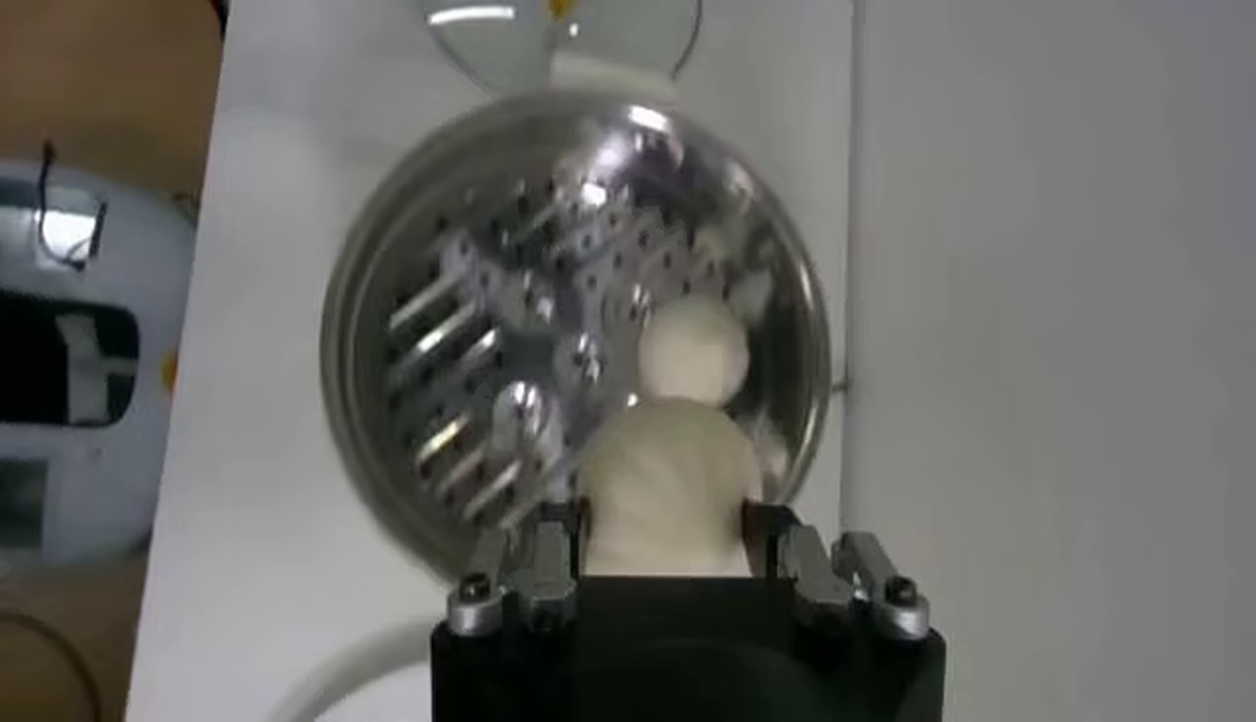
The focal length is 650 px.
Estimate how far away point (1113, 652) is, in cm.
40.7
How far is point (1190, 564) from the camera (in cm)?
36.8
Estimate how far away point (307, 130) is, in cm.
53.7
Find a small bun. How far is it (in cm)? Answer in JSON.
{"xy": [697, 346], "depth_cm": 41.3}
